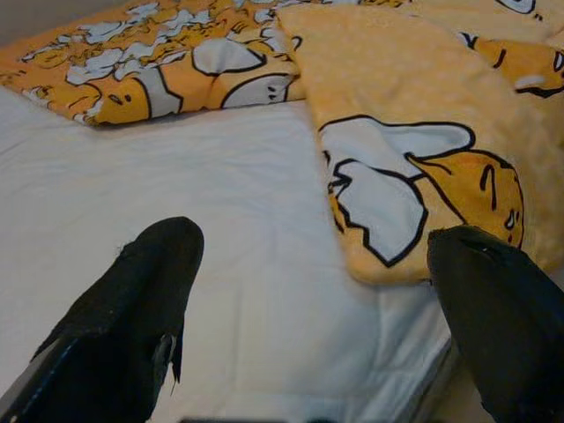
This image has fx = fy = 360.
Operator: Work out how far the point at (326, 39) is from the camera's viewpoint. Give it in cm. Return JSON.
Robot: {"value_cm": 52.2}
Operator: Straight-line distance, the point at (206, 137) to the point at (369, 201) in cm? Return JSON.
Robot: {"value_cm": 26.3}
Operator: In this image, is the point at (270, 174) over 20 cm away from the camera? Return JSON.
Robot: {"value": true}
Operator: What's the range from the camera to the point at (72, 241) in cm? Return JSON.
Robot: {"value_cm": 38.5}
Operator: how far between the point at (426, 79) and the point at (515, 142)
Give it in cm. Return JSON.
Robot: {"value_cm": 13.1}
Operator: Determine the distance from the point at (72, 241) to the point at (326, 39). Give it in cm. Return JSON.
Robot: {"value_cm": 42.9}
Operator: Note to self: check how much farther the point at (206, 137) is from the camera than the point at (515, 142). Give it in cm. Return JSON.
Robot: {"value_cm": 7.5}
